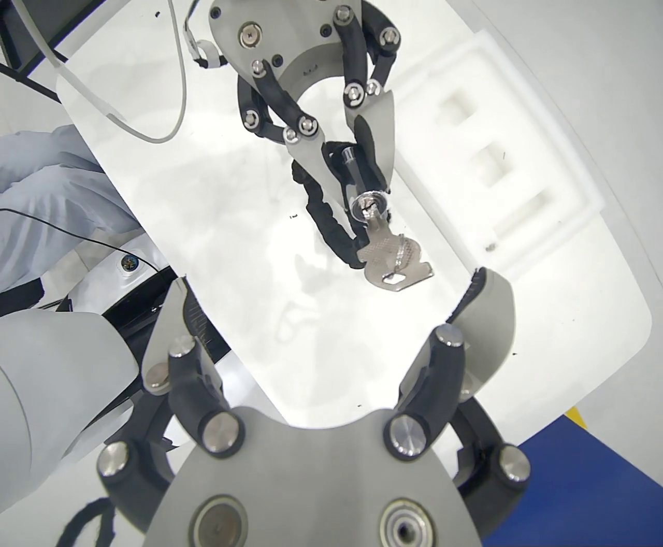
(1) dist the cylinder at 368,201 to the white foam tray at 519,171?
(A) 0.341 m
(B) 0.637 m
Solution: (A) 0.341 m
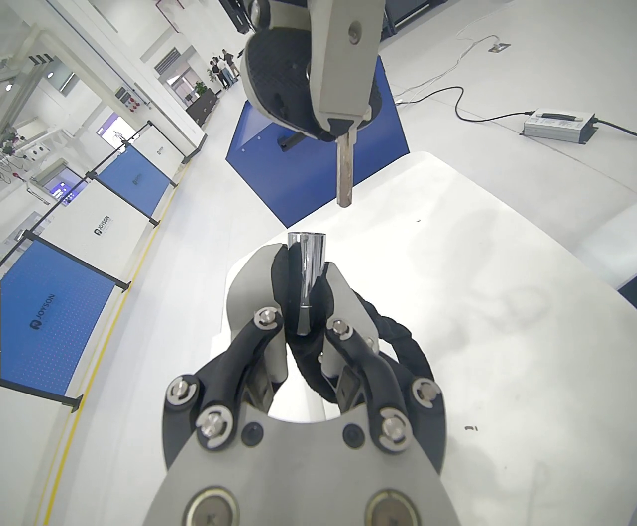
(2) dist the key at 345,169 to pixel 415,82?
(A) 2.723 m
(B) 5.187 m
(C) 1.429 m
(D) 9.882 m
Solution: (A) 2.723 m
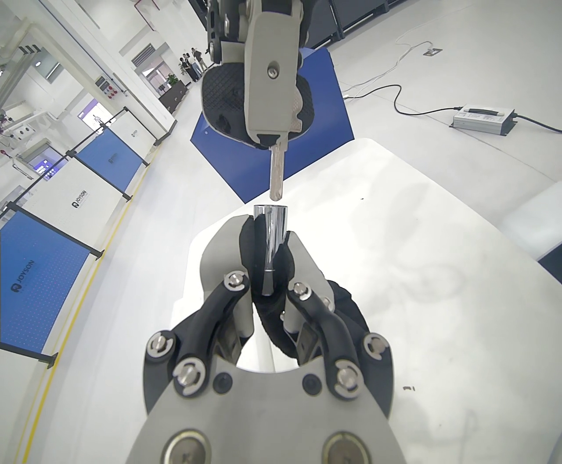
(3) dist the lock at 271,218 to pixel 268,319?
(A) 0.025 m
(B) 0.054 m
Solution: (B) 0.054 m
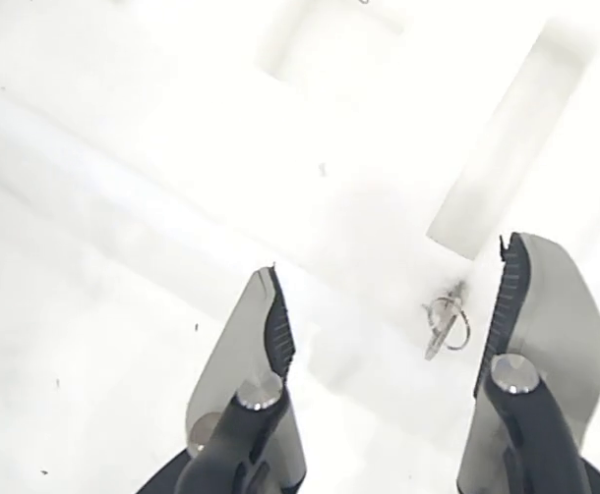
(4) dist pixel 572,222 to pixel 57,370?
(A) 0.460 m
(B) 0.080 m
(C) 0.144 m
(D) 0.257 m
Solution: (D) 0.257 m
